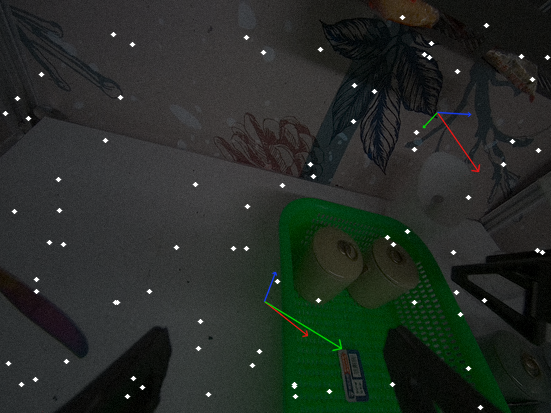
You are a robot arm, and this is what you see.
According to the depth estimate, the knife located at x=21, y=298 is twenty-five centimetres from the camera.
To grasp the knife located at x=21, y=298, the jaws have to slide left.
